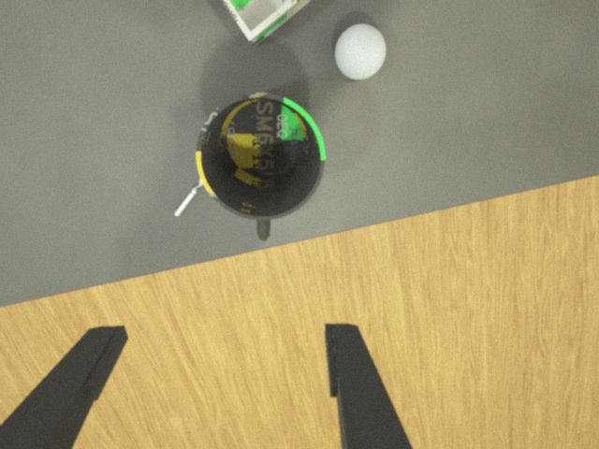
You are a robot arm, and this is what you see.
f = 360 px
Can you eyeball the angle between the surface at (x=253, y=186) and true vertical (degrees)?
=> 5
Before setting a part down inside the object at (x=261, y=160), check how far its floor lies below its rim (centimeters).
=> 8.8
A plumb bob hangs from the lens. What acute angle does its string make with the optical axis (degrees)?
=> 22
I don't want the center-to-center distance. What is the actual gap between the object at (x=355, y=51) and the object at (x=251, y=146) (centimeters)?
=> 4.6
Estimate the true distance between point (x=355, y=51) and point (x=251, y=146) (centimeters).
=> 11.8
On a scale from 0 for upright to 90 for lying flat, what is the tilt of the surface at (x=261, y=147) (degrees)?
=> 90
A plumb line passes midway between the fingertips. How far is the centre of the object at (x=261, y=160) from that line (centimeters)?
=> 2.4
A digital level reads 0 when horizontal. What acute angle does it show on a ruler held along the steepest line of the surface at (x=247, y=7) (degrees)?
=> 0
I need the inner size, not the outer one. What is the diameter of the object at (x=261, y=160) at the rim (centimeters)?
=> 8.1
